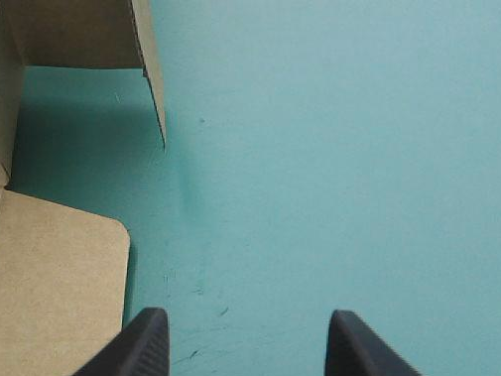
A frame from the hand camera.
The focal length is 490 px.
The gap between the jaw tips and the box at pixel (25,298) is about twenty-five centimetres.
